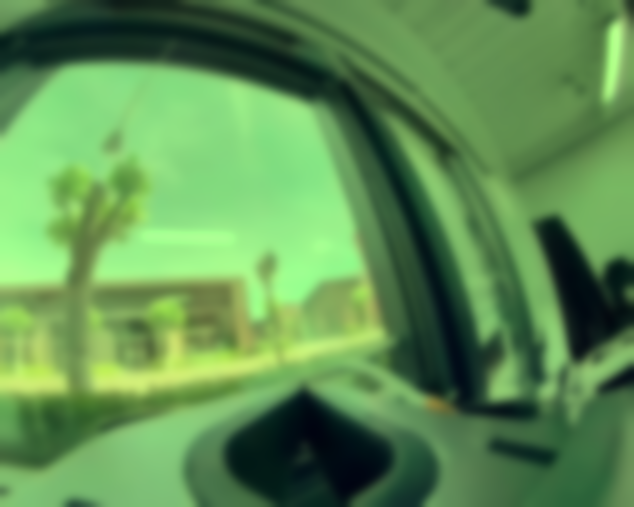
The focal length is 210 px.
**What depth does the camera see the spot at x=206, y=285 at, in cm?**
26.3 cm

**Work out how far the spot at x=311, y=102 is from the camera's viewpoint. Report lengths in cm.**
57.0 cm

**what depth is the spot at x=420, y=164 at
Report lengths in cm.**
143.0 cm

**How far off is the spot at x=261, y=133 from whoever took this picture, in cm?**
43.2 cm

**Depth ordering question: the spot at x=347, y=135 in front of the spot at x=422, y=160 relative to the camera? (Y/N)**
Y

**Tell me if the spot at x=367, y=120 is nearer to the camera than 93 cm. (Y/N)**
Y

